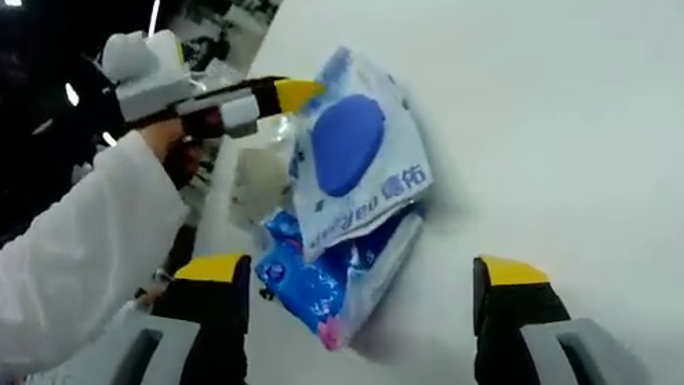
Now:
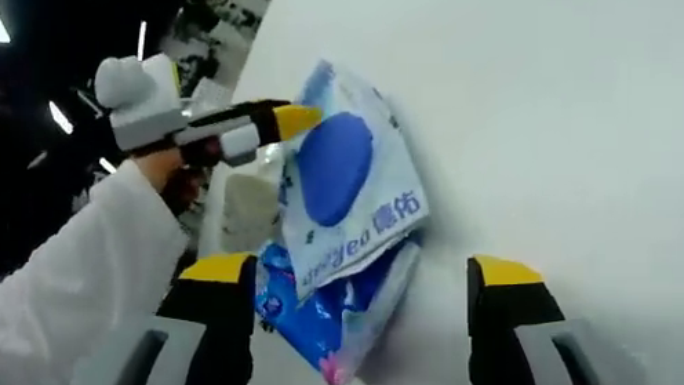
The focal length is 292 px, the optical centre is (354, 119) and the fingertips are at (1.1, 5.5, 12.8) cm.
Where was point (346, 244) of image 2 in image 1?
[355, 210]
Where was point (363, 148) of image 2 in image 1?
[375, 127]
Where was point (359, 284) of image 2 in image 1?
[363, 249]
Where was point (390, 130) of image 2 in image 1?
[402, 112]
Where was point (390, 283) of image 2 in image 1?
[393, 250]
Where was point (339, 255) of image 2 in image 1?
[348, 220]
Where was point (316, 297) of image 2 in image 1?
[320, 262]
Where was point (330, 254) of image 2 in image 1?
[339, 219]
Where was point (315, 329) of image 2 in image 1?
[316, 293]
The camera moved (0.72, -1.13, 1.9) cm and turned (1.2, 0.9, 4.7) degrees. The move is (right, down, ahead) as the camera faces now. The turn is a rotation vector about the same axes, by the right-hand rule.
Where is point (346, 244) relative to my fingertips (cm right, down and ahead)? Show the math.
In image 1: (355, 210)
Lens distortion: too large to triangulate
Depth ≈ 15.8 cm
Right of the camera ≈ -0.5 cm
Down from the camera ≈ 7.2 cm
Offset = (right, down, depth) - fingertips = (-0.5, 7.2, 15.8) - (1.1, 5.5, 12.8) = (-1.6, 1.7, 3.0) cm
Between the fingers? no
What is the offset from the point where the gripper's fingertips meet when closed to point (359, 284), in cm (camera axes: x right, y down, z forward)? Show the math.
In image 1: (363, 249)
Lens distortion: too large to triangulate
Depth ≈ 14.7 cm
Right of the camera ≈ 0.3 cm
Down from the camera ≈ 9.4 cm
Offset = (right, down, depth) - fingertips = (0.3, 9.4, 14.7) - (1.1, 5.5, 12.8) = (-0.8, 3.9, 1.9) cm
Between the fingers? no
